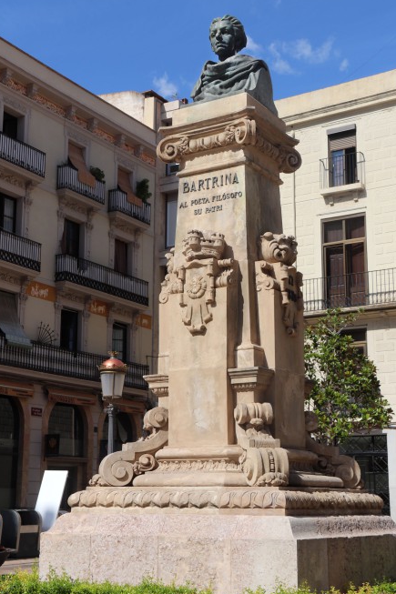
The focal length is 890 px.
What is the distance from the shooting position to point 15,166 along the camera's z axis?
30.3 metres

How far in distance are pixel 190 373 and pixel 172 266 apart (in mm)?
1170

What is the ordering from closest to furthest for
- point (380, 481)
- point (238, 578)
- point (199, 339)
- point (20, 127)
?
point (238, 578) → point (199, 339) → point (380, 481) → point (20, 127)

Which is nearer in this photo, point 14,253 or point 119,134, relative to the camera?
point 14,253

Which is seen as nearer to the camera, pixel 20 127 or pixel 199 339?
pixel 199 339

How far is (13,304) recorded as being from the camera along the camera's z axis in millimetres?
30416

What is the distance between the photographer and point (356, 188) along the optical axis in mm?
28703

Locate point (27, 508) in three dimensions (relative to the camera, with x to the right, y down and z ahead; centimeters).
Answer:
(-538, 668, 2811)

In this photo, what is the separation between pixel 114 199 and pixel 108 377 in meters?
20.4

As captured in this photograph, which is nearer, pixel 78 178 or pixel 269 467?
pixel 269 467

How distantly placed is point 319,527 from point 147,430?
245cm

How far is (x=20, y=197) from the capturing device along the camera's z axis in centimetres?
3126

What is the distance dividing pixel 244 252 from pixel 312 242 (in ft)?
67.5

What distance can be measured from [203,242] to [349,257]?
66.7 feet

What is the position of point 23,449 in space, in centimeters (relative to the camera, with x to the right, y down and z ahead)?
(-580, 507, 2950)

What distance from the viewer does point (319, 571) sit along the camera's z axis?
711cm

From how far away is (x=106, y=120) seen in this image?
35.7 meters

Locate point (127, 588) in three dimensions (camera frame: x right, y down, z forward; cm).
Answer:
(-52, 218, 664)

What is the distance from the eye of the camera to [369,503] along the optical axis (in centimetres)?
883

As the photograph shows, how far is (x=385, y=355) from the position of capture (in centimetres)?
2652

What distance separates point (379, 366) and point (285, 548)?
2025 cm

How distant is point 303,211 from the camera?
1163 inches

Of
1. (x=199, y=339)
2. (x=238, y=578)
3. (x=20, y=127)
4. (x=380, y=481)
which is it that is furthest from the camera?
(x=20, y=127)
